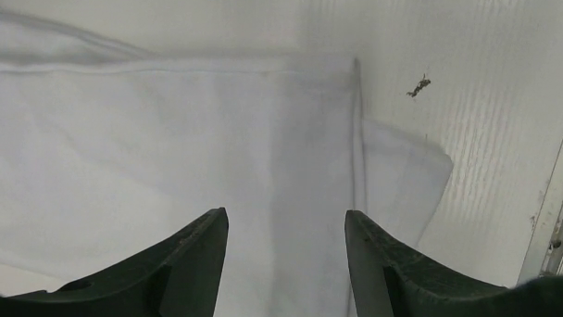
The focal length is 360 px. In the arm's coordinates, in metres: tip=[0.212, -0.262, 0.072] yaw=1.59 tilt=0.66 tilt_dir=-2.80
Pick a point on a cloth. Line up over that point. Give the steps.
Cloth: pixel (126, 141)
Going straight down, the gripper lands at: (312, 179)
Gap right in the image ≈ -0.113 m
Gap up in the image ≈ 0.018 m
Image right, in the arm's axes = (cos(yaw), sin(yaw)) = (cos(1.59), sin(1.59)) = (-0.019, 1.000)
Image up, in the arm's axes = (-sin(yaw), cos(yaw)) = (-1.000, -0.019)
Move = gap right × image right + gap up × image up = -0.113 × (-0.019, 1.000) + 0.018 × (-1.000, -0.019) = (-0.016, -0.113) m
New position = tip + move = (0.212, -0.262) + (-0.016, -0.113) = (0.196, -0.375) m
Distance to move = √((-0.016)² + (-0.113)²) = 0.114 m
Lined up before moving (within 0.02 m)? 0.114 ≥ 0.02, so no
